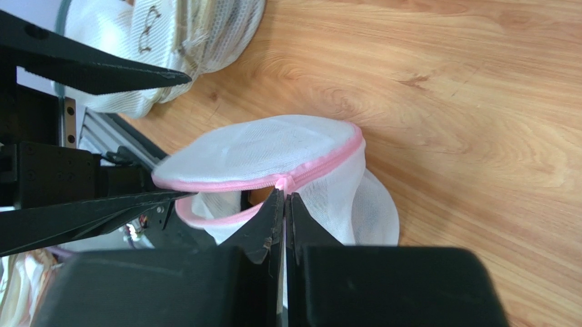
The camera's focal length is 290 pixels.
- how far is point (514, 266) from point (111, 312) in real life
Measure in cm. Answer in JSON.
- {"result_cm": 25.6}
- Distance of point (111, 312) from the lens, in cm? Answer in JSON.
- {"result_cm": 3.0}
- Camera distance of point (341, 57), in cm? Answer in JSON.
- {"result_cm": 29.1}
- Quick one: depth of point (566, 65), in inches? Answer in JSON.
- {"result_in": 7.6}
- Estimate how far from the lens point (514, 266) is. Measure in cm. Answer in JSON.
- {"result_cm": 20.4}
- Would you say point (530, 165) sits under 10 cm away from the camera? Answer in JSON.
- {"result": false}
